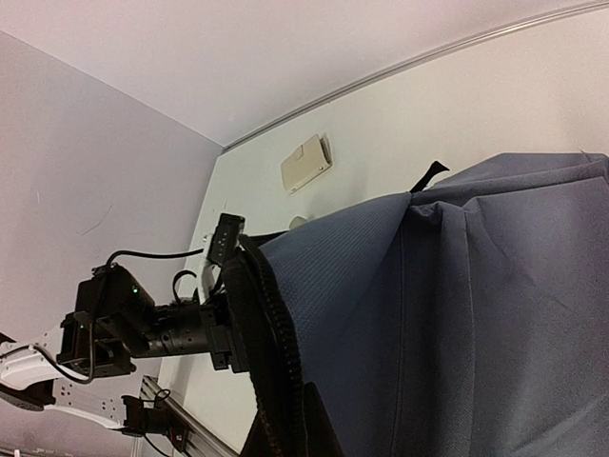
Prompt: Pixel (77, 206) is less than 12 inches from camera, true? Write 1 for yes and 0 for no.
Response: 0

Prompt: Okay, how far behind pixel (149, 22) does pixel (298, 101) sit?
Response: It's 7.5 inches deeper.

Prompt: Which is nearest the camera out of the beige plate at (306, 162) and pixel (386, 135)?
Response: Pixel (386, 135) is nearer.

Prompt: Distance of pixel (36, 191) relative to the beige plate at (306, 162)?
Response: Approximately 26.9 inches.

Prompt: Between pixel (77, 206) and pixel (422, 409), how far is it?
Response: I'd say 34.0 inches.

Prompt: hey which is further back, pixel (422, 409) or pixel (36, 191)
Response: pixel (36, 191)

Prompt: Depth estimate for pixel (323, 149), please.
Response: Depth: 22.8 inches.

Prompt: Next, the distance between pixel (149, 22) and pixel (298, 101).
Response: Straight line: 15.5 inches.

